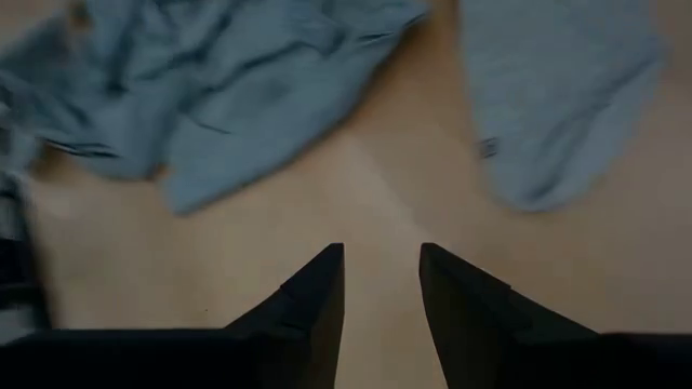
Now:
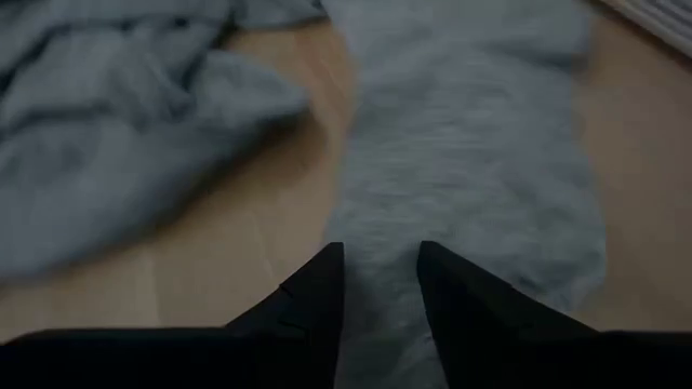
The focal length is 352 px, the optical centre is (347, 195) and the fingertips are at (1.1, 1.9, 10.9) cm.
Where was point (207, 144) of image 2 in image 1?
[368, 55]
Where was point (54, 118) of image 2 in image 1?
[260, 63]
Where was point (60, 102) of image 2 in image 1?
[262, 51]
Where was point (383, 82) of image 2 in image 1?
out of view
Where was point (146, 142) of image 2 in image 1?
[327, 64]
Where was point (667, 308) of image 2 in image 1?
out of view
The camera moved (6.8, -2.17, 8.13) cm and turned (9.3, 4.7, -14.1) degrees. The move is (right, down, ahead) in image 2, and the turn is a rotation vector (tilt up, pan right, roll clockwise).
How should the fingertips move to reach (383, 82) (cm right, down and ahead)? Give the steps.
Match in image 1: out of view, so can't triangulate
Depth by eye ≈ 13.9 cm
Right of the camera = (x − centre x) × depth ÷ focal length = (383 − 347) × 13.9 ÷ 352 = 1.4 cm
Down from the camera = (y − centre y) × depth ÷ focal length = (82 − 195) × 13.9 ÷ 352 = -4.5 cm
Offset = (right, down, depth) − fingertips = (1.4, -4.5, 13.9) − (1.1, 1.9, 10.9) = (0.3, -6.4, 3.0) cm
Between the fingers? no
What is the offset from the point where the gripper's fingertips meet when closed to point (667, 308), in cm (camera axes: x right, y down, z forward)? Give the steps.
Match in image 1: out of view, so can't triangulate
Depth by eye ≈ 9.3 cm
Right of the camera = (x − centre x) × depth ÷ focal length = (667 − 347) × 9.3 ÷ 352 = 8.5 cm
Down from the camera = (y − centre y) × depth ÷ focal length = (308 − 195) × 9.3 ÷ 352 = 3.0 cm
Offset = (right, down, depth) − fingertips = (8.5, 3.0, 9.3) − (1.1, 1.9, 10.9) = (7.4, 1.1, -1.6) cm
Between the fingers? no
